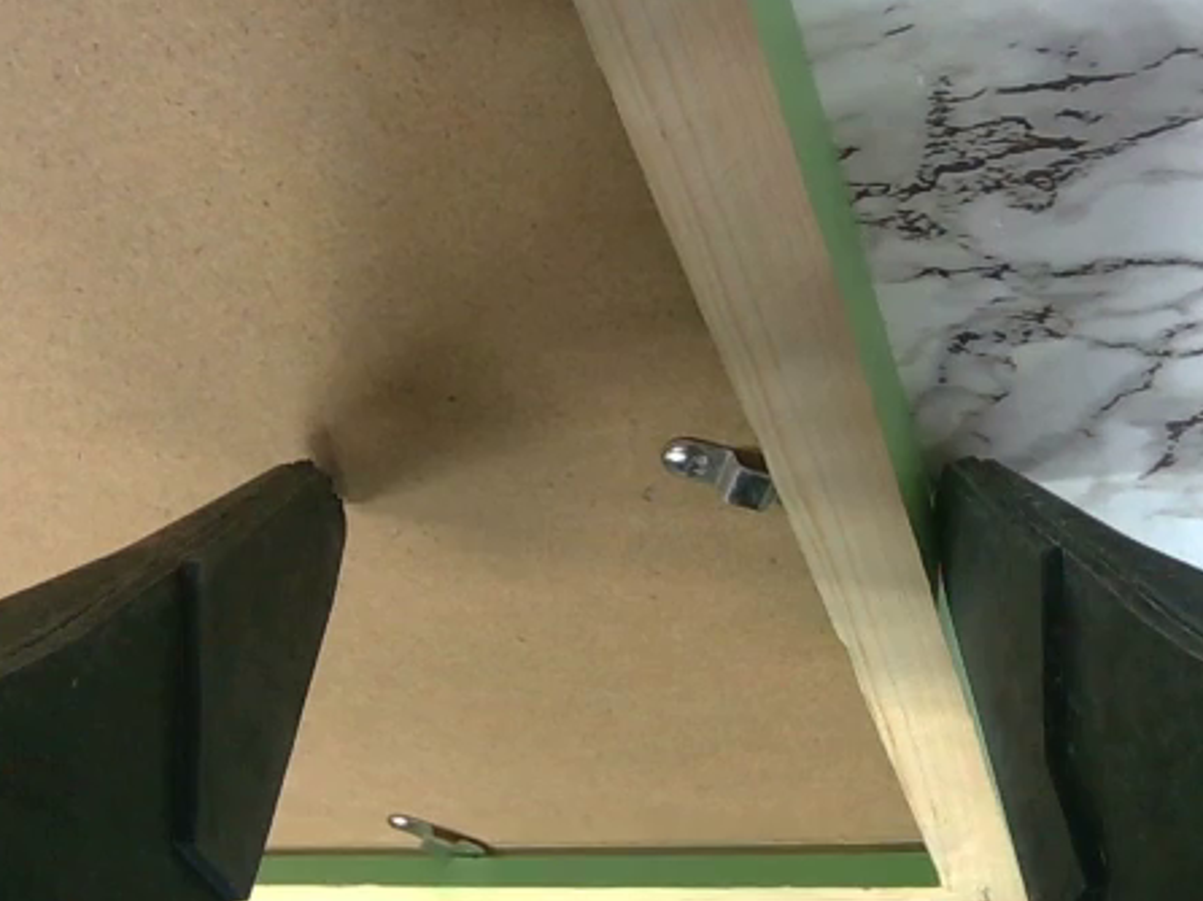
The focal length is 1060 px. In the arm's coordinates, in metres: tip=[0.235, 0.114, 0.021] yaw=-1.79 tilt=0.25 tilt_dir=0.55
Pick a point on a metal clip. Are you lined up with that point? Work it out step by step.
Metal clip: pixel (735, 470)
Spot straight below the gripper: (641, 467)
Offset right in the picture ≈ 0.014 m
Offset up in the picture ≈ 0.002 m
Picture right, in the arm's axes = (cos(yaw), sin(yaw)) = (cos(-1.79), sin(-1.79)) = (-0.217, -0.976)
Picture up, in the arm's axes = (-sin(yaw), cos(yaw)) = (0.976, -0.217)
Move = offset right × picture right + offset up × picture up = 0.014 × (-0.217, -0.976) + 0.002 × (0.976, -0.217) = (-0.001, -0.014) m
Target = tip + move = (0.235, 0.114) + (-0.001, -0.014) = (0.234, 0.100) m
Distance to move = √((-0.001)² + (-0.014)²) = 0.014 m
Lined up (within 0.02 m)? 0.014 < 0.02, so yes
